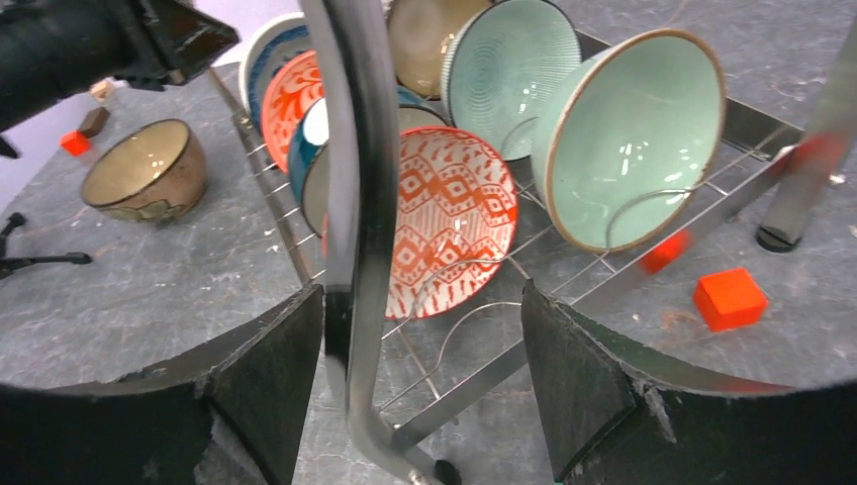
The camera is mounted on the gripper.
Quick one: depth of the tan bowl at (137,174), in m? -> 0.504 m
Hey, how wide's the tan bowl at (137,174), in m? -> 0.114 m
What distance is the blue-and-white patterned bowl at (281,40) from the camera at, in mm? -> 344 mm
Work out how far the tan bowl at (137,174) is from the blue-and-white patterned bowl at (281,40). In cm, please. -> 28.4 cm
